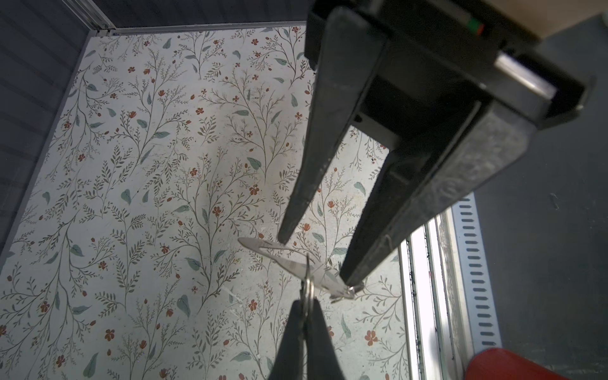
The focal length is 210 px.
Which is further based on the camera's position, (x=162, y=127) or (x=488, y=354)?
(x=162, y=127)

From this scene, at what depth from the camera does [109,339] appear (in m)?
0.342

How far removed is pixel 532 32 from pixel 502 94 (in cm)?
1.9

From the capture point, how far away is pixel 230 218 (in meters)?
0.383

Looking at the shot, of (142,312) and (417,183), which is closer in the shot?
(417,183)

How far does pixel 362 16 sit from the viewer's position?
66 mm

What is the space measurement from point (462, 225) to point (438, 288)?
4.12 inches

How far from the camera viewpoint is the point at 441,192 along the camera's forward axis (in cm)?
7.3

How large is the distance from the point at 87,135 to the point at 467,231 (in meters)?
0.756

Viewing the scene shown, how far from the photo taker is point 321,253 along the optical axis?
0.356 meters

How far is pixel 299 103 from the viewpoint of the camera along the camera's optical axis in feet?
1.435

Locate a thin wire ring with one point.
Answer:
(309, 286)

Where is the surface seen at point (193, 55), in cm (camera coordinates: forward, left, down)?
(49.3, 25.5, -29.0)

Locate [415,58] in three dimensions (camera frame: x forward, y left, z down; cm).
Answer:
(7.0, -3.6, -4.0)

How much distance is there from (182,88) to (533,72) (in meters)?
0.553

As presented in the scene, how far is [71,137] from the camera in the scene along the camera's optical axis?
0.454 m

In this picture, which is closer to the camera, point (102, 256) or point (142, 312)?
point (142, 312)

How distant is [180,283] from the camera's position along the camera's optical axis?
1.175 feet
